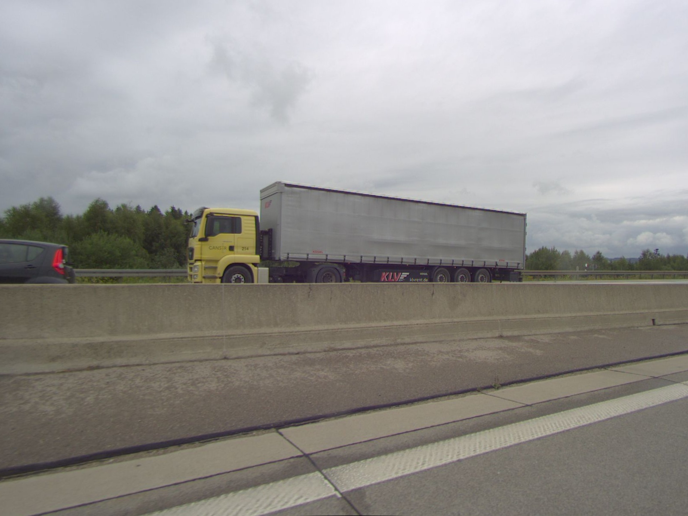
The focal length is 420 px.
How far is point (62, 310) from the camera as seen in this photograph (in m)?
4.99

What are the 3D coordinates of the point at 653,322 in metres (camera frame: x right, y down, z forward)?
(7.39, 1.47, 9.88)

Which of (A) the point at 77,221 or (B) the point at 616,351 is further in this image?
(A) the point at 77,221

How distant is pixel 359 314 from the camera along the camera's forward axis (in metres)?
6.64

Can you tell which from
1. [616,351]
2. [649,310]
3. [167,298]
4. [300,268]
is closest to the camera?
[167,298]

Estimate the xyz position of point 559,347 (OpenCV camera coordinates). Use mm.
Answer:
(3593, 1430, 6937)

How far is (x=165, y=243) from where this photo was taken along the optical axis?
5206 cm

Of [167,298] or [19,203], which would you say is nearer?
[167,298]

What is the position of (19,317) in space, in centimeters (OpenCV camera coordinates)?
(-361, 64, 482)

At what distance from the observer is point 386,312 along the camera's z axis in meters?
6.85

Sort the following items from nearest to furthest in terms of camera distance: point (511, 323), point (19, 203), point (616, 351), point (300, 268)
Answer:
point (616, 351), point (511, 323), point (300, 268), point (19, 203)

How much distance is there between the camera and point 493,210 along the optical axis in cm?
2114

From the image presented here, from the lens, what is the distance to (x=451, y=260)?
2001 centimetres

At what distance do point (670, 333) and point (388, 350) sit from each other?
252 inches

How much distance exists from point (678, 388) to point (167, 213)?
5793 cm

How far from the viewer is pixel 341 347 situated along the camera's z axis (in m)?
6.36

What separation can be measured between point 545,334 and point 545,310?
0.74m

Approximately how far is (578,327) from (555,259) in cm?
6369

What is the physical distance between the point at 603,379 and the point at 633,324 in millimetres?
5412

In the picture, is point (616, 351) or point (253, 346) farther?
point (616, 351)

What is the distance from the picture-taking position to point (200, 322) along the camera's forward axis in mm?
5597

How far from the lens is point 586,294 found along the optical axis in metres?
9.18

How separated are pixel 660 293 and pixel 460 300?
21.5 feet
